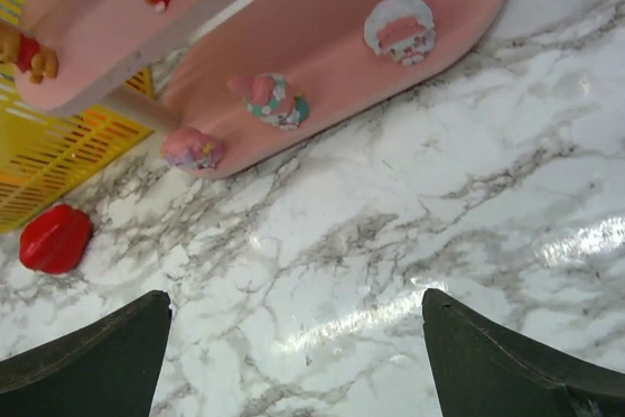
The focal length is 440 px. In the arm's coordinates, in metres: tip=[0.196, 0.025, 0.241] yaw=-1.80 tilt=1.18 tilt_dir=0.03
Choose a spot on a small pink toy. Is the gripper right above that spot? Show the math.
Small pink toy: pixel (400, 29)
Where the gripper would land: (461, 320)
Error right in the image ≈ -0.006 m
Error up in the image ≈ 0.207 m
Image right, in the arm's axes = (cos(yaw), sin(yaw)) = (cos(-1.80), sin(-1.80)) = (-0.227, -0.974)
Image up, in the arm's axes = (-sin(yaw), cos(yaw)) = (0.974, -0.227)
Move = error right × image right + error up × image up = -0.006 × (-0.227, -0.974) + 0.207 × (0.974, -0.227) = (0.203, -0.041) m
Target = tip + move = (0.196, 0.025) + (0.203, -0.041) = (0.399, -0.016) m
Length of the move = √(0.203² + (-0.041)²) = 0.207 m
Lined up (within 0.02 m)? 0.207 ≥ 0.02, so no
